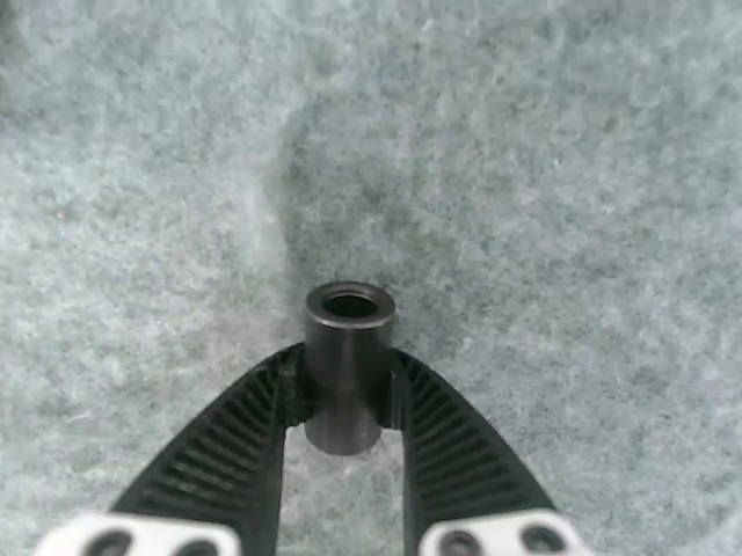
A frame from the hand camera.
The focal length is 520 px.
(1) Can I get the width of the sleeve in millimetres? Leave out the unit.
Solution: 18
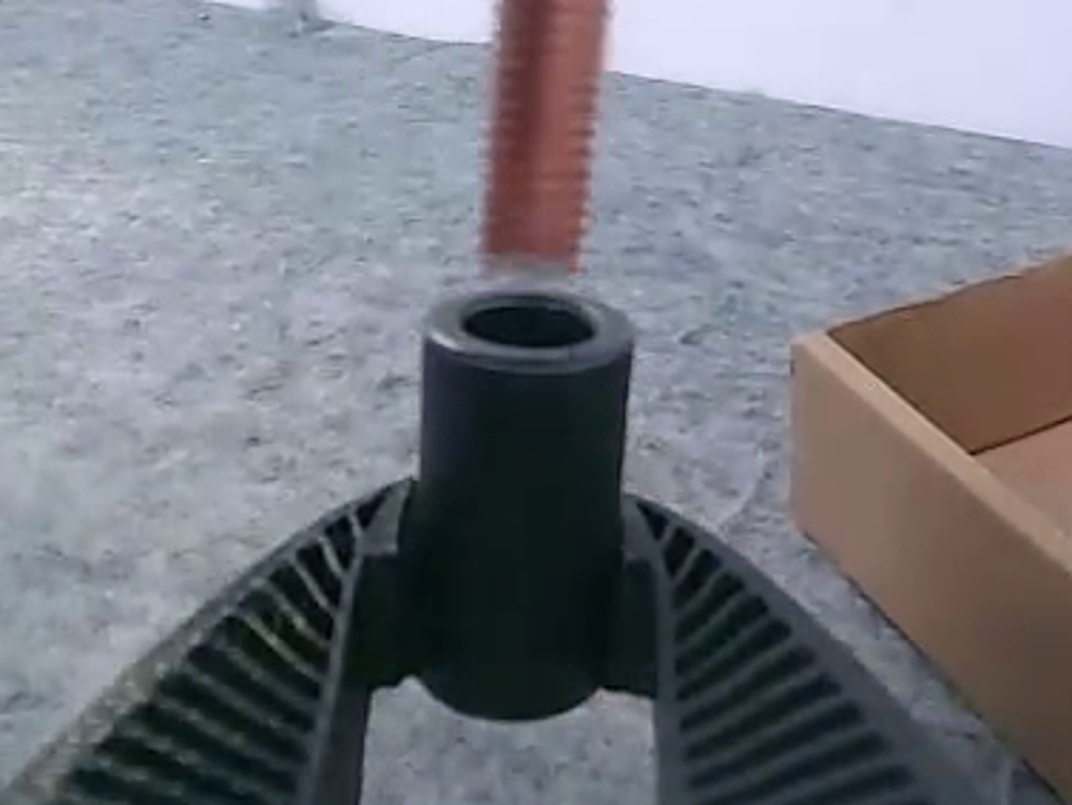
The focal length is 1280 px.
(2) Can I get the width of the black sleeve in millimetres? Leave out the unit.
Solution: 21
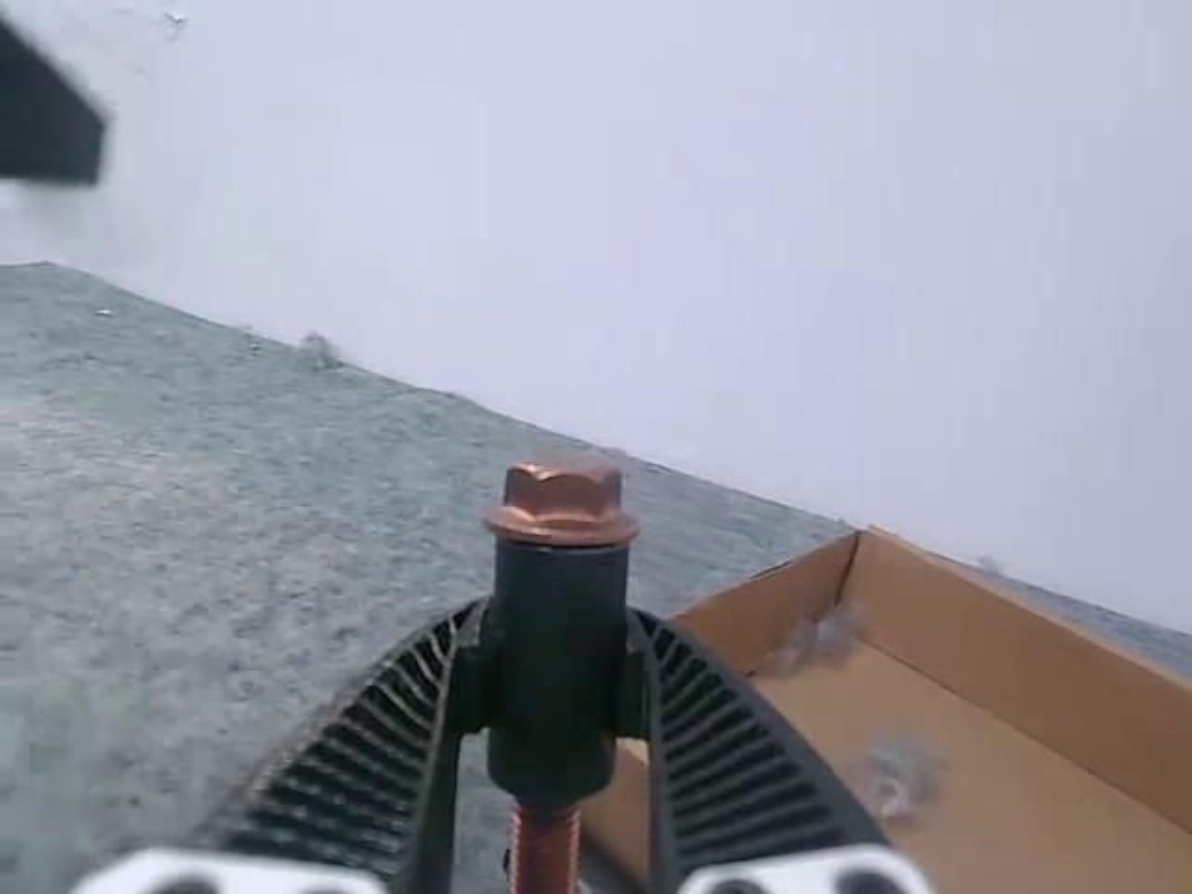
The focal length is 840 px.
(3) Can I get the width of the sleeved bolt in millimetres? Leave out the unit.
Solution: 11
